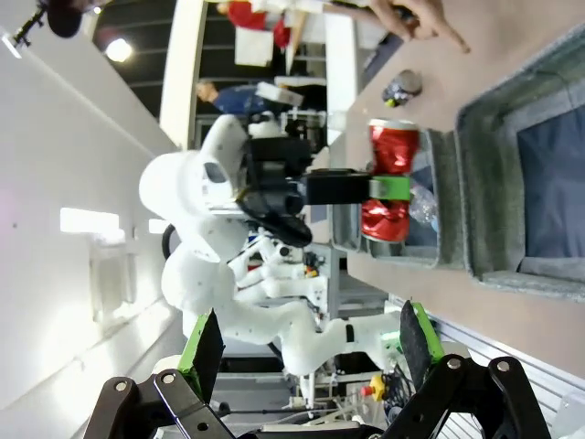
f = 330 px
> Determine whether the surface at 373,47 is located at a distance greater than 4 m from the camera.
nope
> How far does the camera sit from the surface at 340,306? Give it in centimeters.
approx. 210.8 cm
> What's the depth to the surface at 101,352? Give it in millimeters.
approx. 2448 mm
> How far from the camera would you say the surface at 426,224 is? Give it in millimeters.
approx. 618 mm
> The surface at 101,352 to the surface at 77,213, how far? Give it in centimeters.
approx. 120.8 cm
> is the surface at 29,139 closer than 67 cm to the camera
nope
